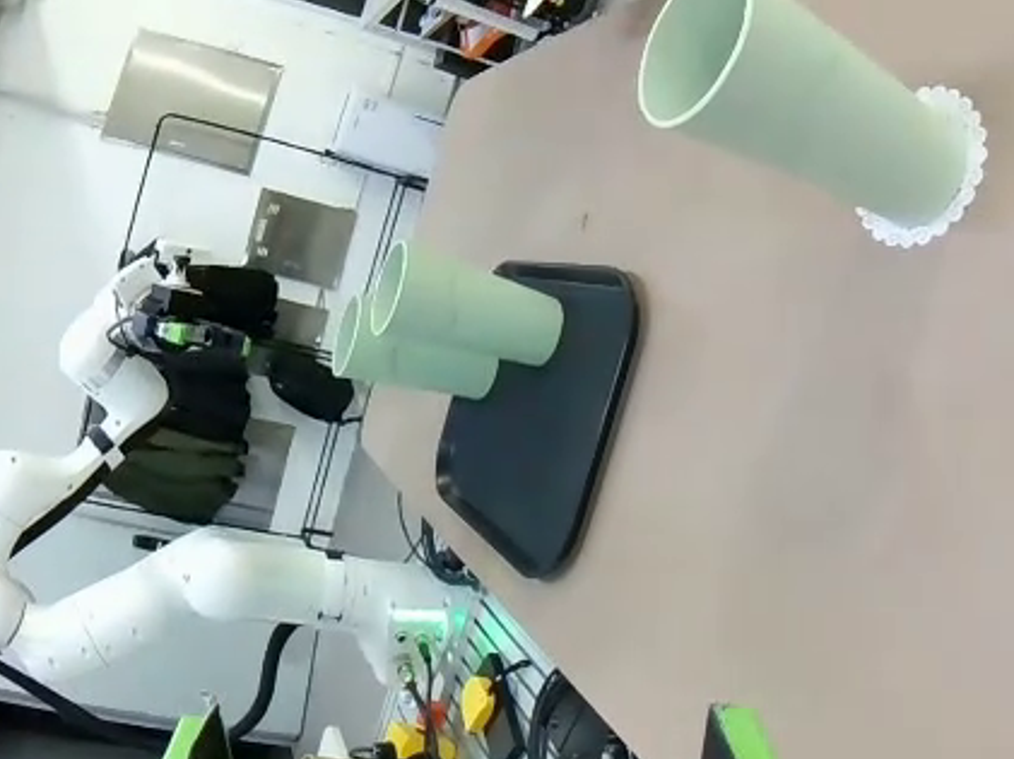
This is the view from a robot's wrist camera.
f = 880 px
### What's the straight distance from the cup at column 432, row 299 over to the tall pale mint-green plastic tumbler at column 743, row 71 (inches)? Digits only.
16.6

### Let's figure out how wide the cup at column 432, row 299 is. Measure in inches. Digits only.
2.8

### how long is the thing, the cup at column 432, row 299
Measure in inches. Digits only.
6.8

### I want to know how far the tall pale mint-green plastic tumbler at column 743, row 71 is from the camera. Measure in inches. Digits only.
12.4

